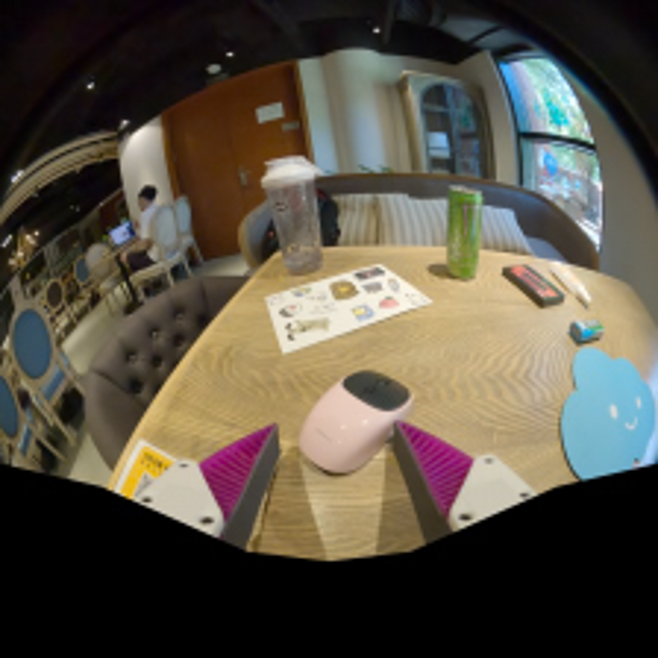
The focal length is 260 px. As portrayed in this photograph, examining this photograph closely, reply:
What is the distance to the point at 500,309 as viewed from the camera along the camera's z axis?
12.21 inches

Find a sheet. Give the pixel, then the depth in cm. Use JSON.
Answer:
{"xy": [348, 304], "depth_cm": 37.2}

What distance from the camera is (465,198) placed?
308 mm

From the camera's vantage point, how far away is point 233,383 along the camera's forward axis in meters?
0.275

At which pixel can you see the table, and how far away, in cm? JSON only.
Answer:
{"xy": [442, 368], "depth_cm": 24.9}

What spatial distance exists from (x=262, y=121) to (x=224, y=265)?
1825 millimetres

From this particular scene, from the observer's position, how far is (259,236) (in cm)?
118.6

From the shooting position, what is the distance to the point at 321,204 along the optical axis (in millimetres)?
1262

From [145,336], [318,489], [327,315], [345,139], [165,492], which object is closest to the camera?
[165,492]

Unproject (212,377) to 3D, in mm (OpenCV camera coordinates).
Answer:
(-142, 60, 287)

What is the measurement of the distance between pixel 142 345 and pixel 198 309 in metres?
0.198

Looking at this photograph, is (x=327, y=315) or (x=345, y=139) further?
(x=345, y=139)

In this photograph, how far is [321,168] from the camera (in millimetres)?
2421

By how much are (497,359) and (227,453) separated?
0.274 m

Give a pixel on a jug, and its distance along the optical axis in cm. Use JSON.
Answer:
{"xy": [292, 215], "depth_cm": 40.4}

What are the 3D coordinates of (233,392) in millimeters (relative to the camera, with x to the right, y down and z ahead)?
(-106, 70, 264)

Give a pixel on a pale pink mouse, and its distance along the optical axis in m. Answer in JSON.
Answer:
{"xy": [356, 421], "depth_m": 0.176}

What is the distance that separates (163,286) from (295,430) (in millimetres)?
2790

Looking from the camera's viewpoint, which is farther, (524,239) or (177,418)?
(524,239)

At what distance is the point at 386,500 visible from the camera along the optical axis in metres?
0.154

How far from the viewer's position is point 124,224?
2.043m

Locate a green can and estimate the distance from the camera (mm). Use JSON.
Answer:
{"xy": [462, 233], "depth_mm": 344}
